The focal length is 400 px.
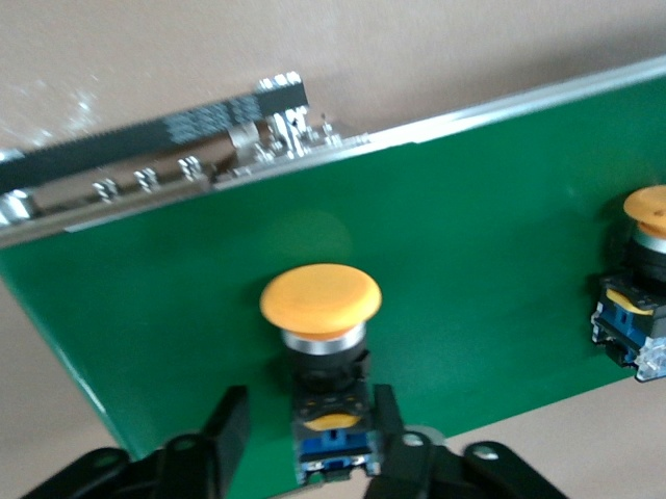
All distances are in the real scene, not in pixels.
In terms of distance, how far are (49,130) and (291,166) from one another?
124 millimetres

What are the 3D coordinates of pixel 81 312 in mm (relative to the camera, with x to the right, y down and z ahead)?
(-91, 21, 142)

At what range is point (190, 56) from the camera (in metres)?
0.18

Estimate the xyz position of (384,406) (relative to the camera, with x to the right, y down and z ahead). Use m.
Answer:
(0.017, 0.053, 0.138)

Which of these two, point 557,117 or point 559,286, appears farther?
point 559,286

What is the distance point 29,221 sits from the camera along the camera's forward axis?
131 mm

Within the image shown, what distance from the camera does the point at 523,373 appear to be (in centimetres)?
18.8

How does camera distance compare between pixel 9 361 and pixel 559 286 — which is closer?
pixel 559 286

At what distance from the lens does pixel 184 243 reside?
5.42 inches

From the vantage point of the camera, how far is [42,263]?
0.436 ft

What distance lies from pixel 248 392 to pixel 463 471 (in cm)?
8.8

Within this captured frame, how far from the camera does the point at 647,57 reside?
0.714 feet

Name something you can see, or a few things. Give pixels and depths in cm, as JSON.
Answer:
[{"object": "yellow-capped button", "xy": [319, 359], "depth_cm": 13.8}]

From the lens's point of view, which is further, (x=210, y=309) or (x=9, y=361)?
(x=9, y=361)

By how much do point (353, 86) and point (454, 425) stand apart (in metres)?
0.17

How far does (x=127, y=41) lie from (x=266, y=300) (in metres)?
0.13

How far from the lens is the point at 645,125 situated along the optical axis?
150 millimetres

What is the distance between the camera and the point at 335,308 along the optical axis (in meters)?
0.13
